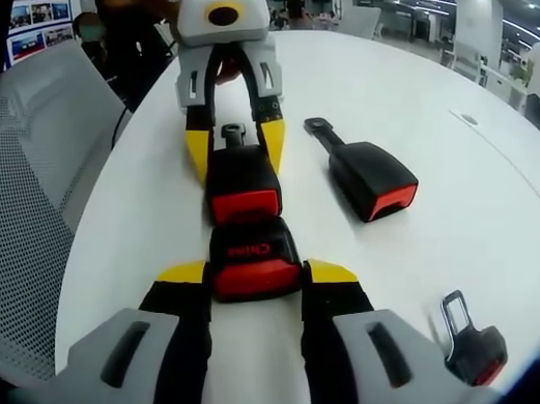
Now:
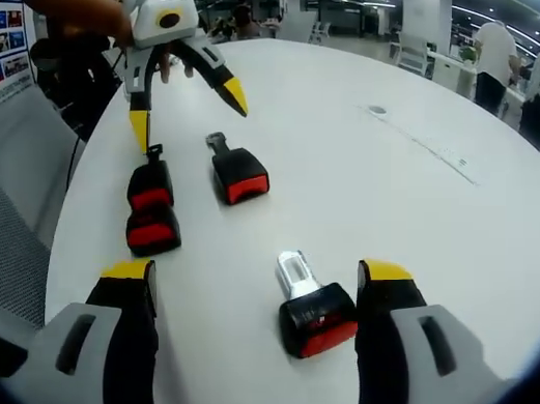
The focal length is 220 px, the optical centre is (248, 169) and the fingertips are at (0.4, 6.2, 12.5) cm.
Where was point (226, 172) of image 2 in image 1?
[368, 174]
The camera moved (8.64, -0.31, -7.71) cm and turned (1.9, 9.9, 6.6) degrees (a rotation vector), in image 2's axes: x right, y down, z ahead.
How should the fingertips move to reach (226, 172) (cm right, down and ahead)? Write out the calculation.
Match in image 1: (368, 174)
Lens distortion: too large to triangulate
Depth by eye ≈ 23.6 cm
Right of the camera = (x - centre x) * depth / focal length = (226 - 248) * 23.6 / 220 = -2.4 cm
Down from the camera = (y - centre y) * depth / focal length = (172 - 169) * 23.6 / 220 = 0.3 cm
From the fingertips = (right, down, depth) - fingertips = (-2.4, 0.3, 23.6) - (0.4, 6.2, 12.5) = (-2.8, -5.9, 11.1) cm
Would closing now pinch that exact spot? no
